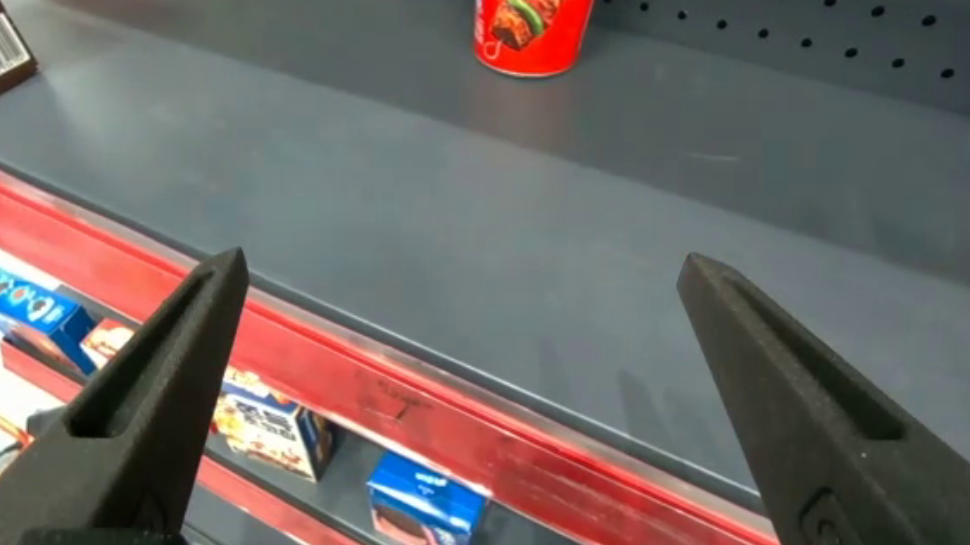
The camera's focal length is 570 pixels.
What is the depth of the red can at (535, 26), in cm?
33.7
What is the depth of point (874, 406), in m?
0.081
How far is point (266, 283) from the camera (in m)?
0.250
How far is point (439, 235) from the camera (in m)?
0.269
